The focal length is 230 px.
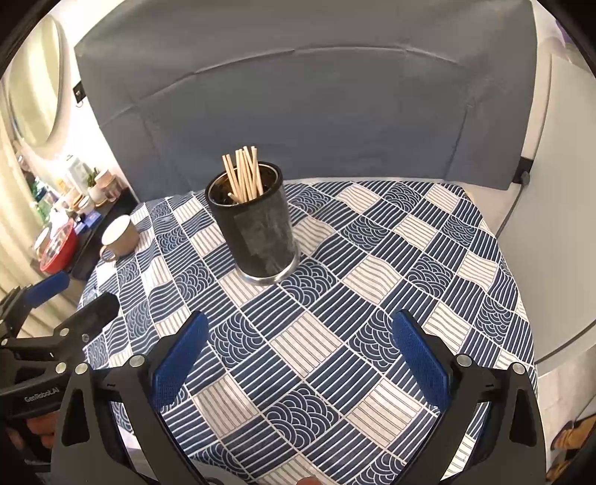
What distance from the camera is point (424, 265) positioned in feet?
1.161

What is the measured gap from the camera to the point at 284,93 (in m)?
0.376

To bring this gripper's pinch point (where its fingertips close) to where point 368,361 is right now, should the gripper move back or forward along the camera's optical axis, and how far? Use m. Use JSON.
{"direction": "forward", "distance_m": 0.140}

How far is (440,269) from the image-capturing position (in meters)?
0.343

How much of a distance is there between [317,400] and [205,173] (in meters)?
0.558

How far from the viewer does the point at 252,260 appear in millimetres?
329

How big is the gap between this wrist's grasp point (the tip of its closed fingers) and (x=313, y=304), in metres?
0.212

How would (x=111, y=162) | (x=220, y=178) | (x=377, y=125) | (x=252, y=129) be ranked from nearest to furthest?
(x=220, y=178), (x=377, y=125), (x=252, y=129), (x=111, y=162)

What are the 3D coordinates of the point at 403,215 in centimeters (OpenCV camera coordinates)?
(22.1, -7.0, 43.8)

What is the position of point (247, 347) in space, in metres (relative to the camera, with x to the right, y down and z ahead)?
(-0.073, 0.144, 0.304)

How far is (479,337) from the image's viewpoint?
25.1cm

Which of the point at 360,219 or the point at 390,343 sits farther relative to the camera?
the point at 360,219

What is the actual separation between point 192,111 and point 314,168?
0.318m

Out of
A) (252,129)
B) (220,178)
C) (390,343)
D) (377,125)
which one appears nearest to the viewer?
(390,343)

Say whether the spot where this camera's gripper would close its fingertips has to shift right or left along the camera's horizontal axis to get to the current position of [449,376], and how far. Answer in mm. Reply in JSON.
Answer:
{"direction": "right", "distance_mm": 51}

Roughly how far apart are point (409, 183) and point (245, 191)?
0.388 m

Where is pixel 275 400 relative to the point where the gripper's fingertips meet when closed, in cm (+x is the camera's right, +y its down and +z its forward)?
(-2.9, 16.1, 12.0)

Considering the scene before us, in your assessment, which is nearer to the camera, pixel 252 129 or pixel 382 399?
pixel 382 399

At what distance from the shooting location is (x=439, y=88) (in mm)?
311

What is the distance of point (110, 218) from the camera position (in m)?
0.521

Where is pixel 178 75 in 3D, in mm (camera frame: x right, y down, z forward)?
(-252, -368, 332)

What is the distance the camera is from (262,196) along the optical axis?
10.35 inches

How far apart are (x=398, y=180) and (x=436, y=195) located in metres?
0.102

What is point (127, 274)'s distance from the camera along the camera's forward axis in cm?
41.9

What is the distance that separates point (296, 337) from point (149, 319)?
0.908ft

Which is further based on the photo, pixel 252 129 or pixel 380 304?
pixel 252 129

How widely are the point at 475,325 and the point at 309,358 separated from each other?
0.876 feet
